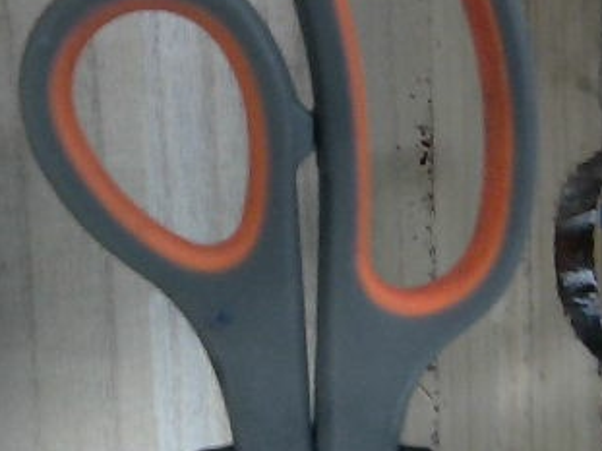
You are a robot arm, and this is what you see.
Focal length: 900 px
Tell me the distance from the viewpoint to the spot at 165,409. Use mm. Answer: around 237 mm
is the spot at 62,8 closer than 300 mm to the camera
True or false? Answer: true
Which object lies further away from the lens, the spot at 577,49 or the spot at 403,258? Answer: the spot at 403,258
Hey, which is nearer the camera, the spot at 233,217 or the spot at 335,109? Answer: the spot at 335,109
Depth of the spot at 200,53 from the viewer? Use mm. Answer: around 227 mm
